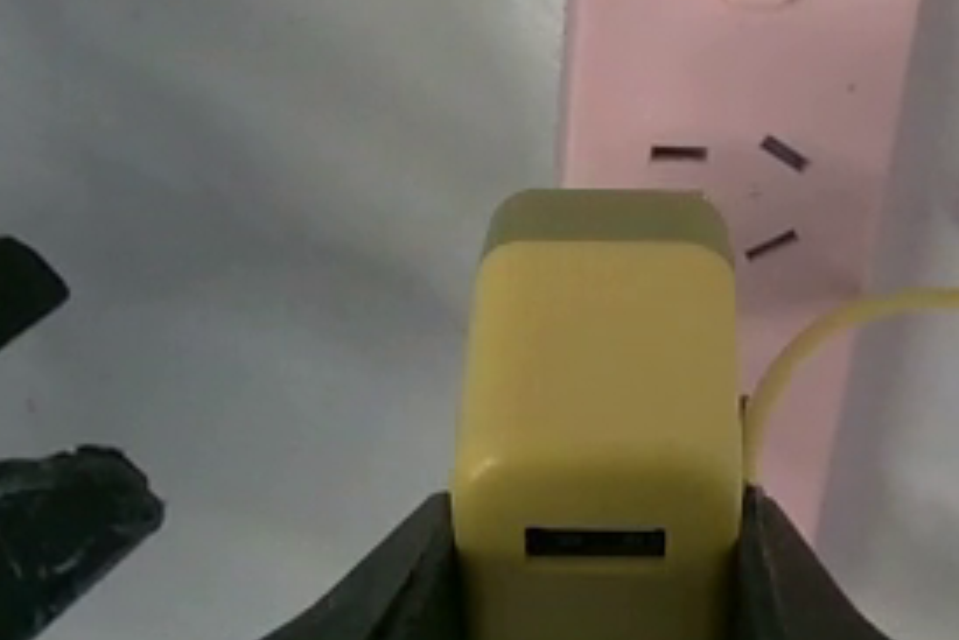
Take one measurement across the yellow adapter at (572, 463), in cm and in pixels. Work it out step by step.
True size ≈ 2.6 cm
Opposite edges: (456, 463), (740, 463)
Size in pixels = 740 − 456 = 284 px
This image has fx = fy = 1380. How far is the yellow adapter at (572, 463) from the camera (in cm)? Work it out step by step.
Depth = focal length × true size / size in pixels = 1380 × 2.6 / 284 = 12.6 cm
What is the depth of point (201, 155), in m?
0.248
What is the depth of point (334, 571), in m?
0.289
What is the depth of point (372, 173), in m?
0.239
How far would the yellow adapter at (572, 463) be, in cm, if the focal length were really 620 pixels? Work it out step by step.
Depth = focal length × true size / size in pixels = 620 × 2.6 / 284 = 5.7 cm
